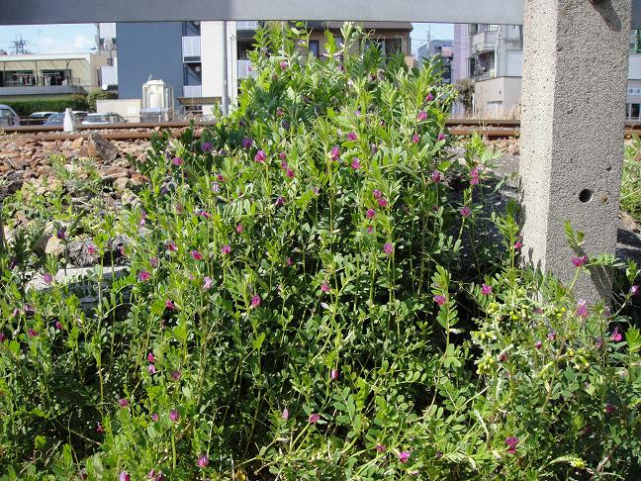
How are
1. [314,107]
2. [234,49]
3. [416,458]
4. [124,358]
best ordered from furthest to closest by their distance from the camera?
[234,49], [314,107], [124,358], [416,458]

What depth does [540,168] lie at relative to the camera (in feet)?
9.65

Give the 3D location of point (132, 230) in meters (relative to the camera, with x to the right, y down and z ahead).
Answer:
(-0.75, -0.04, 2.97)

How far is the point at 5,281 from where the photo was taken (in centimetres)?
288

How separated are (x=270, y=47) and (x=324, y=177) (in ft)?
4.45

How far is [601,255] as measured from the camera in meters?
2.82

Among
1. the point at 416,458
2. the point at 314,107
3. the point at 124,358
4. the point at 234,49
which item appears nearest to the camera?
the point at 416,458

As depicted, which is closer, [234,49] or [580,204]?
[580,204]

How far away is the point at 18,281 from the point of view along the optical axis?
3123 millimetres

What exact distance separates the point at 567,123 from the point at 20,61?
76.2 meters

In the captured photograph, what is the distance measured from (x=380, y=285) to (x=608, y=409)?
2.79 feet

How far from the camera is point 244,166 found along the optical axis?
9.95 ft

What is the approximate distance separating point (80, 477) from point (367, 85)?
6.83 feet

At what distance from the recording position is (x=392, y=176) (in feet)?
9.09

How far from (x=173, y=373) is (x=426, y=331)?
917mm

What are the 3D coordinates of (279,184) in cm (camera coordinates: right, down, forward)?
(-16, -22, 301)

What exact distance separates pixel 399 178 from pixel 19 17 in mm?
1969

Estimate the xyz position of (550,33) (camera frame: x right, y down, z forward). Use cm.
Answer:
(88, -79, 287)

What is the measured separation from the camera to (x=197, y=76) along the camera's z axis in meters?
45.2

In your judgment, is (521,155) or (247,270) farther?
(521,155)

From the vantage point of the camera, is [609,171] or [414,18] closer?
[609,171]

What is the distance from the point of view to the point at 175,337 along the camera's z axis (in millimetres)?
2484

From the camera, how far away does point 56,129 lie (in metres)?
15.1
